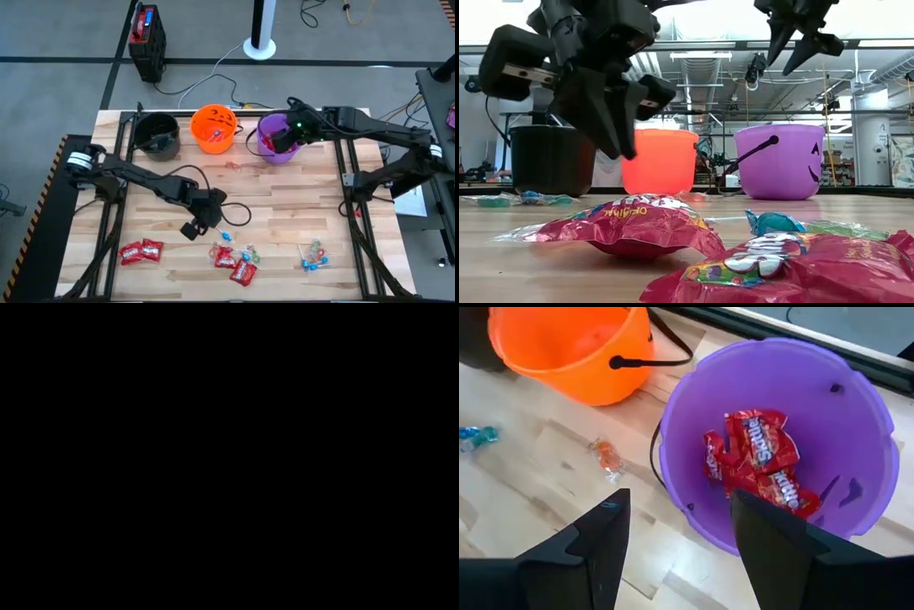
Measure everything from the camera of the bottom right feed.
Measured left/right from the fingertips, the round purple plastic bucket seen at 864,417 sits 151 mm right.
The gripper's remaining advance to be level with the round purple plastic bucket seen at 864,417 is 117 mm.
